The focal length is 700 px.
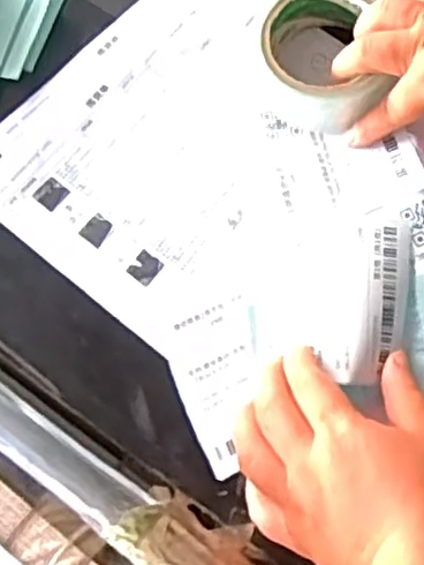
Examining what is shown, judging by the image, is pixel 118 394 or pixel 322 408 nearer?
pixel 322 408

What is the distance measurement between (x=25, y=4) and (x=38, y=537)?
0.367 meters

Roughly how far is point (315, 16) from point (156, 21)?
0.393ft

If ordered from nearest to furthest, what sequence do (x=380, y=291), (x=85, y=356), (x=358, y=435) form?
(x=358, y=435), (x=380, y=291), (x=85, y=356)

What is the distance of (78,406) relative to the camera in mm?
463

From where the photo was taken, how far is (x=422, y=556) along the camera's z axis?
13.33 inches

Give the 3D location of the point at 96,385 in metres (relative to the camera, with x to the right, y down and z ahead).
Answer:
(-0.067, 0.059, 0.463)

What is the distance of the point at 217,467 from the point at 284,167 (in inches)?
7.38

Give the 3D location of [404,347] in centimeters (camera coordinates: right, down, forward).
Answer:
(11.7, 3.9, 42.4)

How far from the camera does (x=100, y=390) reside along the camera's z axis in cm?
46.3

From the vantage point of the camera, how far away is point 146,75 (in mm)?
500

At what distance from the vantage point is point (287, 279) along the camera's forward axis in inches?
17.64

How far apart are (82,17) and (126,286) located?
21.7cm

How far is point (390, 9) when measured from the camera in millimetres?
410

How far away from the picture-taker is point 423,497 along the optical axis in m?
0.352

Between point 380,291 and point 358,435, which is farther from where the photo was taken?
point 380,291

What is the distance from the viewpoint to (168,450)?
1.470 feet

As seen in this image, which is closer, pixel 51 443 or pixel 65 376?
pixel 51 443

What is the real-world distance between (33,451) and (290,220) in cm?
19.4

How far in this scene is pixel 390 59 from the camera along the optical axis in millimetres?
409

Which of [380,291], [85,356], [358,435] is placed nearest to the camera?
[358,435]

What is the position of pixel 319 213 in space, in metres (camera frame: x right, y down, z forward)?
(0.070, -0.045, 0.452)

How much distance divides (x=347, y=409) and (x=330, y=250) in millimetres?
106
